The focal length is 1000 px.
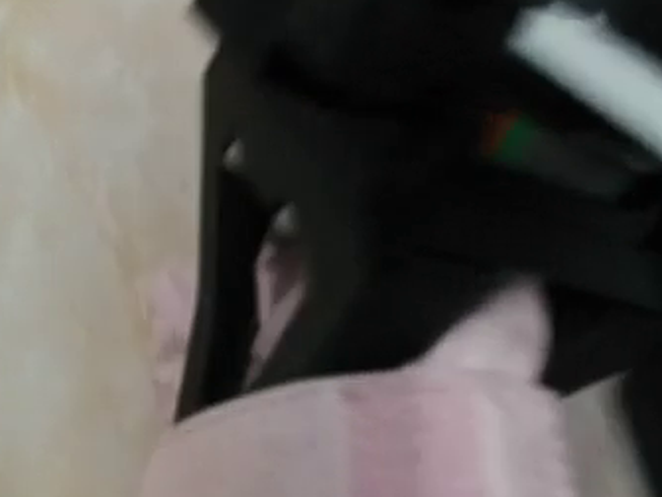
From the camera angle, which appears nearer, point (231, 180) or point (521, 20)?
point (521, 20)

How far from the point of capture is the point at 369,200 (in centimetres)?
12.5

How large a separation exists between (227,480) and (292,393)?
0.058 ft

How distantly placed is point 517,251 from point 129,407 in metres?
0.100

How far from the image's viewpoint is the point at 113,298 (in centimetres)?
20.9

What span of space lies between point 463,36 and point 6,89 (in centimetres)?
12.1

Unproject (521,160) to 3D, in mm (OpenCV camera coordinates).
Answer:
(25, -11, 131)

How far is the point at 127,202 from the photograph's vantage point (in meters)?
0.217

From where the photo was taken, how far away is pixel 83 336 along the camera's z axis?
0.669ft

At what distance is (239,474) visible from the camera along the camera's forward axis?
0.146 m

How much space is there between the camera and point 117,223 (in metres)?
0.214

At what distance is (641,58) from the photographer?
134 mm

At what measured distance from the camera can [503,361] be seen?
0.148 meters

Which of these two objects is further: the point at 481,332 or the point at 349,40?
the point at 481,332

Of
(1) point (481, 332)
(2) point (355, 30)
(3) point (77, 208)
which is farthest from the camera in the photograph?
(3) point (77, 208)

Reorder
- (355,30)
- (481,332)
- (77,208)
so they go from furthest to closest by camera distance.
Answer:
(77,208) > (481,332) > (355,30)

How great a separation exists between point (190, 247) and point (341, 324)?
9.0 cm

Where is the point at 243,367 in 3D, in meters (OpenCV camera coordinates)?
(-0.016, 0.022, 0.185)

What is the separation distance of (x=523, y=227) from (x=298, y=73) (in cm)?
3.8

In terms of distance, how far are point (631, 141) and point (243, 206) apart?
0.070 meters

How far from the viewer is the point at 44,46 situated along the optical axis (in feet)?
0.712

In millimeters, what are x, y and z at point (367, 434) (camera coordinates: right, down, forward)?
(5, 25, 136)
